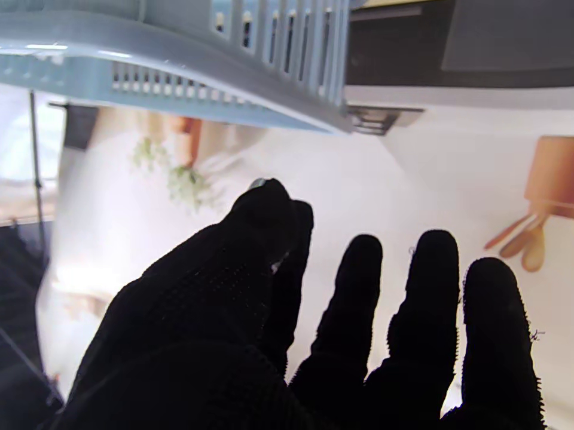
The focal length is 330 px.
Q: Nearer to camera: the spot at pixel (568, 226), or the spot at pixel (42, 285)?
A: spot at pixel (568, 226)
Q: What depth does the camera see the spot at pixel (18, 296) at, in cm? Digits only.
A: 362.6
Q: How far is the spot at pixel (29, 251) from where the picture was taken, in cm? Digits only.
A: 409.6
Q: The spot at pixel (85, 285) is how far from the camera, in cm? Digits only.
A: 104.4
Q: From where the camera is, is the spot at pixel (48, 151) the more distant one compared to the spot at pixel (392, 171)? Yes or no?
A: yes
Q: How far is it from the spot at pixel (42, 285) over to the spot at pixel (85, 285), in cm? Digits only.
A: 24.1
Q: Measure the spot at pixel (18, 296) to the spot at pixel (392, 171), straight line. Measure in cm. Digits only.
A: 442.9
